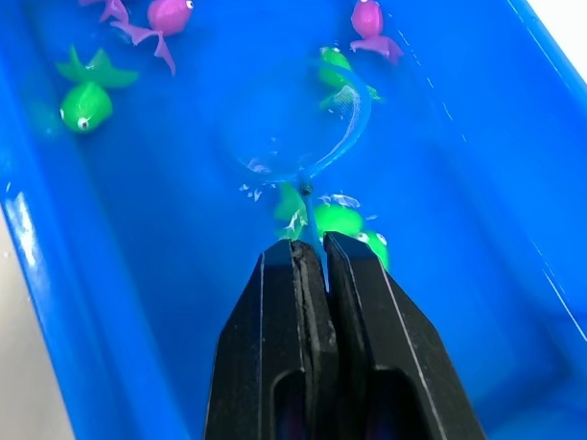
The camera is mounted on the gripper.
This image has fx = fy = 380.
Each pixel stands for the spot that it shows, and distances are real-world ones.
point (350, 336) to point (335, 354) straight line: 0.4 cm
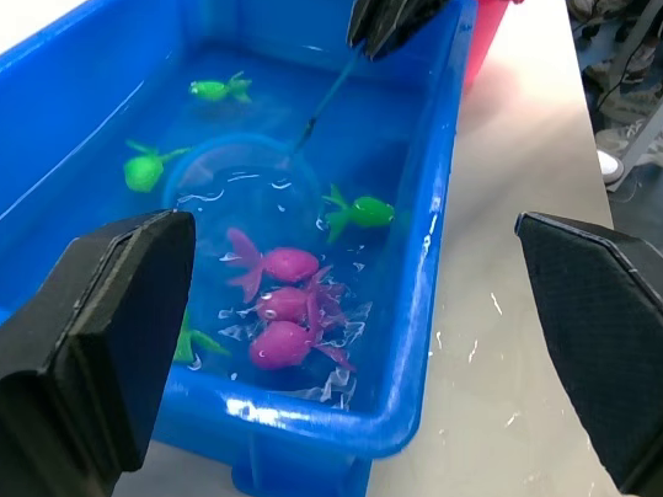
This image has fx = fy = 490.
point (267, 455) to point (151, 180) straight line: 14.8 cm
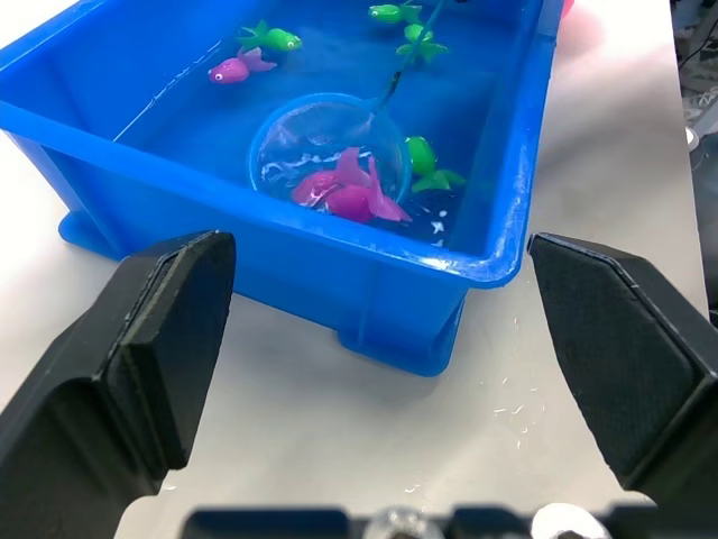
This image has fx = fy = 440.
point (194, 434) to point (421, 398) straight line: 12.9 cm
